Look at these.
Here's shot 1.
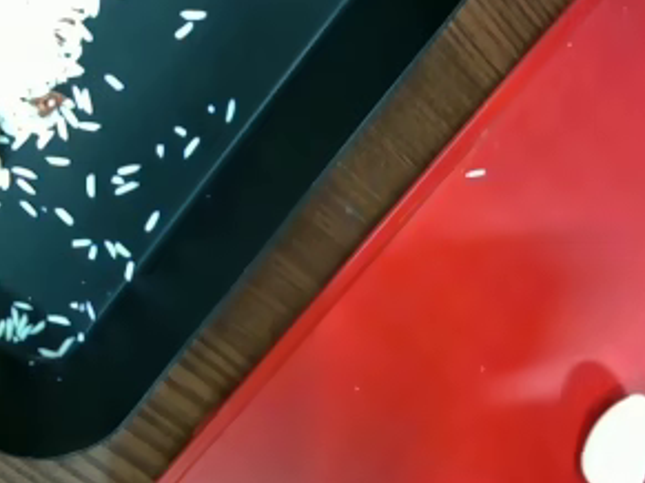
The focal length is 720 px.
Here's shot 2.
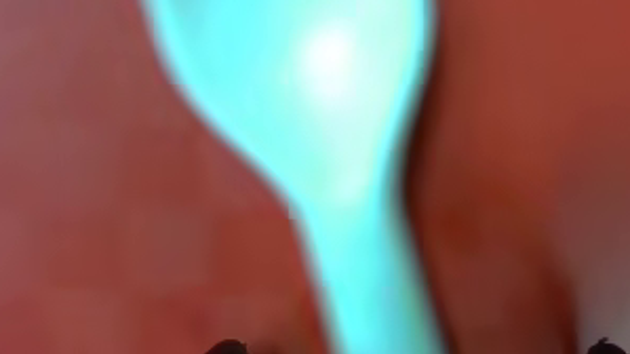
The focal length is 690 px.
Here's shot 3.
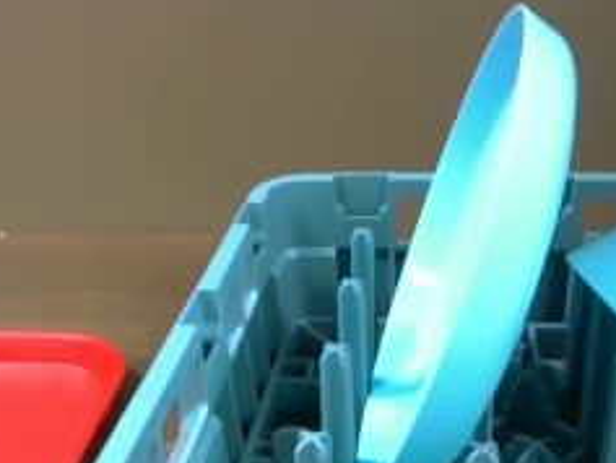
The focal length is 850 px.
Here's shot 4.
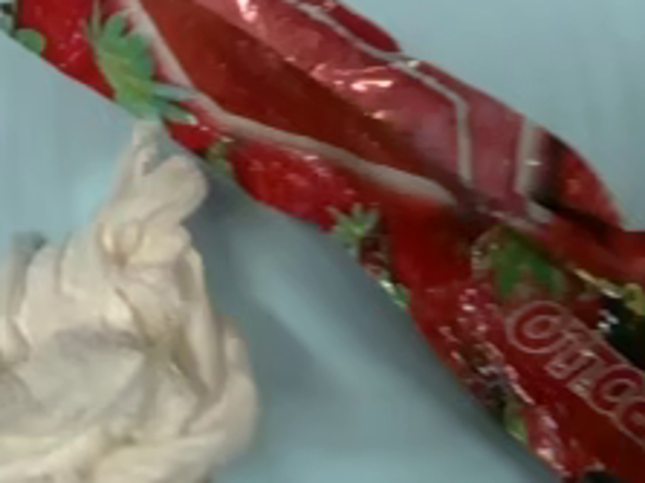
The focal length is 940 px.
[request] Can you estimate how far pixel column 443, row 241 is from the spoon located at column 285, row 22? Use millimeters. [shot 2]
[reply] 39
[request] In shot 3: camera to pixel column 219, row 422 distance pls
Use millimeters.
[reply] 335
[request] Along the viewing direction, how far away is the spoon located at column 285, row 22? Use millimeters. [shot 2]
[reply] 94
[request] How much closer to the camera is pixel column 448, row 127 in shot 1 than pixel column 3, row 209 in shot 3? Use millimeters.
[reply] 413
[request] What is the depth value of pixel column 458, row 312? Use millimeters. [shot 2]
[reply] 103
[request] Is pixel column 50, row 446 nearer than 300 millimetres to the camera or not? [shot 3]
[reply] No.
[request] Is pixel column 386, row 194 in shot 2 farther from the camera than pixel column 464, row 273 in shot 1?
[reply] No.
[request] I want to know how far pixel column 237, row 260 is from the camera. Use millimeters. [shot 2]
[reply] 105
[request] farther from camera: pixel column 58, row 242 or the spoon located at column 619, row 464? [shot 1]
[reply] spoon located at column 619, row 464
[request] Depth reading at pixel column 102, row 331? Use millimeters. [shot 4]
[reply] 114
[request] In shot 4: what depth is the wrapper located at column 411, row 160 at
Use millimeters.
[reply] 117
